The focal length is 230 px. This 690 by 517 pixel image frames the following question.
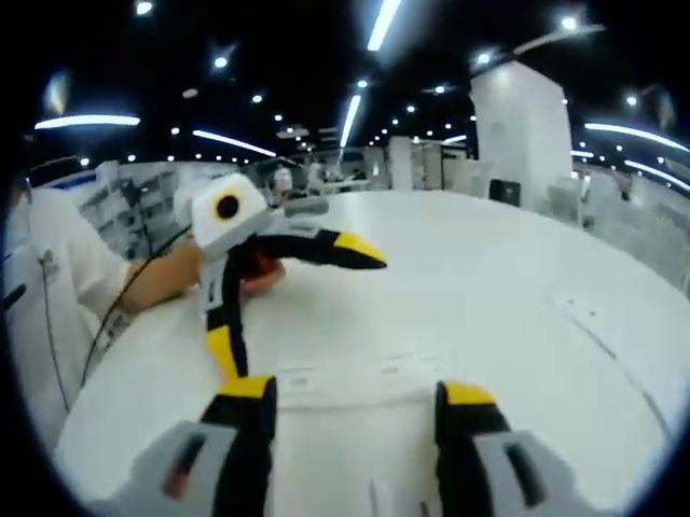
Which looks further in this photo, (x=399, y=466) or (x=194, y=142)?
(x=194, y=142)

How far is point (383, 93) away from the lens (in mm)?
3056

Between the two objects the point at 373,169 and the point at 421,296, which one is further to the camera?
the point at 373,169

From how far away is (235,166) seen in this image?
5029 mm

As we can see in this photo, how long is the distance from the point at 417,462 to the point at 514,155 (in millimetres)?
2895

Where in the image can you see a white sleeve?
[77,269]

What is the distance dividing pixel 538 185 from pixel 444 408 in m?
2.743

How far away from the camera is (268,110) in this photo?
3214 millimetres

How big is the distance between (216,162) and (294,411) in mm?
6562

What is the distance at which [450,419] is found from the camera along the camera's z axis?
0.069 metres

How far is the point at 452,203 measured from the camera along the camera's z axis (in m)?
0.856

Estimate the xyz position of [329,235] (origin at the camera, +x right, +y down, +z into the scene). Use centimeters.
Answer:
(-2.3, -4.0, 20.8)

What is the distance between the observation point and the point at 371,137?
4.811m

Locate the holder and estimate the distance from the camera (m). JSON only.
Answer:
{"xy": [367, 377], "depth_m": 0.143}

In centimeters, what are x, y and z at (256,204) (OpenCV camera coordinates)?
(-8.7, -6.6, 18.0)

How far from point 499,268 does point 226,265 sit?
33.1 centimetres

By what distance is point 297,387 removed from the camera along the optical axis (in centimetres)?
13.8

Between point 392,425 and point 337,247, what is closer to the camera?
point 392,425

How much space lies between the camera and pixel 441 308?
0.206 m
